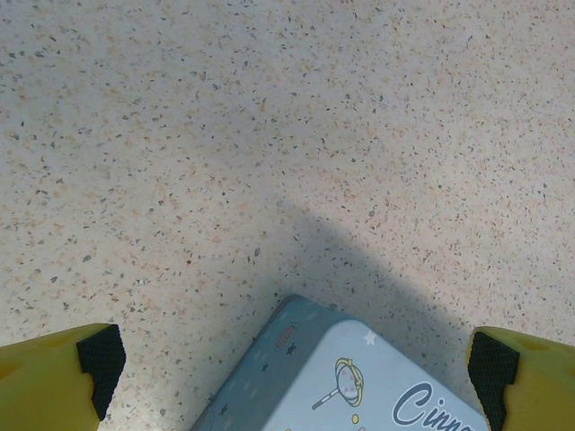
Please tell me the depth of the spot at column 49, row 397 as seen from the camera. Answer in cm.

About 6.9 centimetres.

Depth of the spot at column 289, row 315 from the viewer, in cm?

About 20.1 centimetres.

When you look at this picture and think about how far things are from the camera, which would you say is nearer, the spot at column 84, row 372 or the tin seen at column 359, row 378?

The spot at column 84, row 372.

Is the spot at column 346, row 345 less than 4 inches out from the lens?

No.

